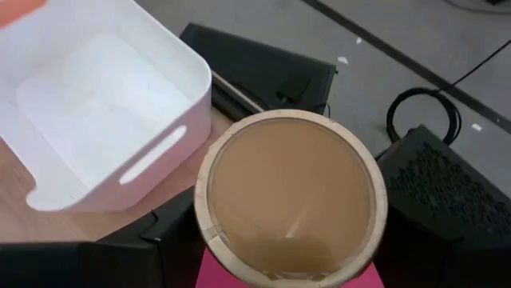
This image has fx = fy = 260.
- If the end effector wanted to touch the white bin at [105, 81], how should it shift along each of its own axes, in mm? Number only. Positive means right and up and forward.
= (-167, +25, +176)
